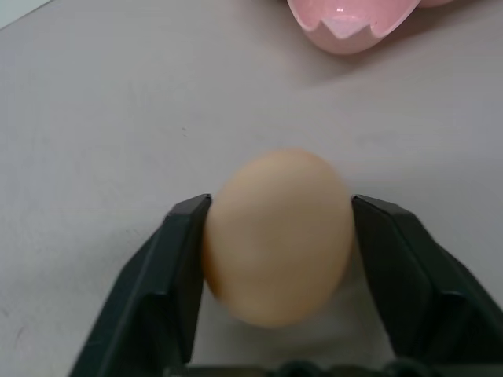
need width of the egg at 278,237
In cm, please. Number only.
4.0

